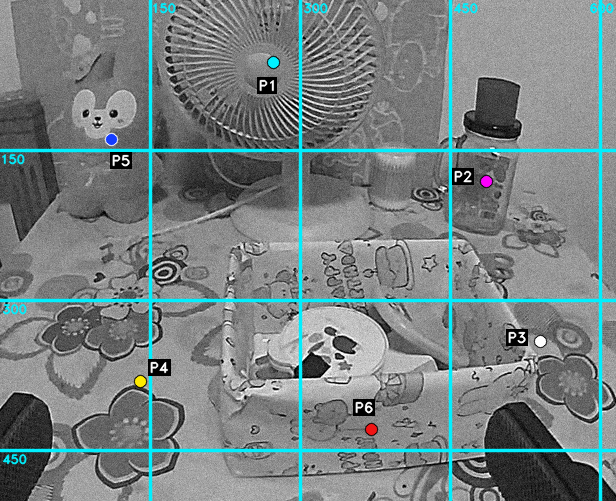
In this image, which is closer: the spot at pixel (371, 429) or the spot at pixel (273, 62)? The spot at pixel (371, 429).
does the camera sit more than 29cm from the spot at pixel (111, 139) Yes.
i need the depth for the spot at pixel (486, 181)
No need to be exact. 60cm.
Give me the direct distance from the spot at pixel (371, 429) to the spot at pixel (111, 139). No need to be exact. 47cm.
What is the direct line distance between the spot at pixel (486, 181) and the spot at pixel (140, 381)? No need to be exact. 44cm.
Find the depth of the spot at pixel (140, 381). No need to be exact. 41cm.
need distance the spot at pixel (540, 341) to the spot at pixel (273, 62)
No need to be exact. 36cm.
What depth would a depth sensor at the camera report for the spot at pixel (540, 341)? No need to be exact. 46cm.
